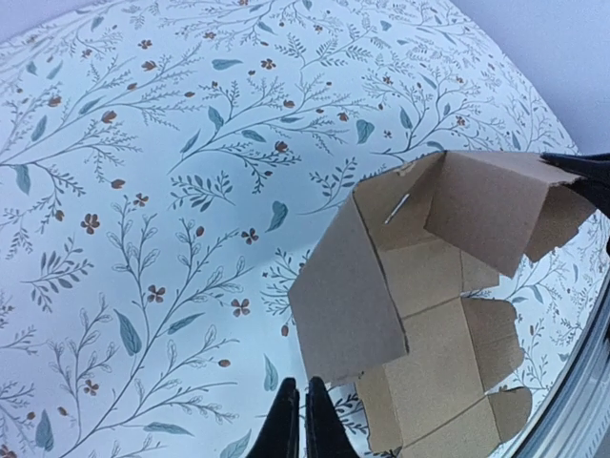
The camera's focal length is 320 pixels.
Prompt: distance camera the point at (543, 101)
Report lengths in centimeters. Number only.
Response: 46.9

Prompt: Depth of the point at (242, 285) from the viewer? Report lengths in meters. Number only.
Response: 0.232

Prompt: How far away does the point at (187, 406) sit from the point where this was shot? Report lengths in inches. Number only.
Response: 7.5

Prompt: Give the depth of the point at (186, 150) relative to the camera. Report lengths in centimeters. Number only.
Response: 26.0

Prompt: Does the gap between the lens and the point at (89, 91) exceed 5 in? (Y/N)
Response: Y

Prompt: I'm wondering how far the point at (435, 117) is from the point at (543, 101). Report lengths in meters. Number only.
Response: 0.340

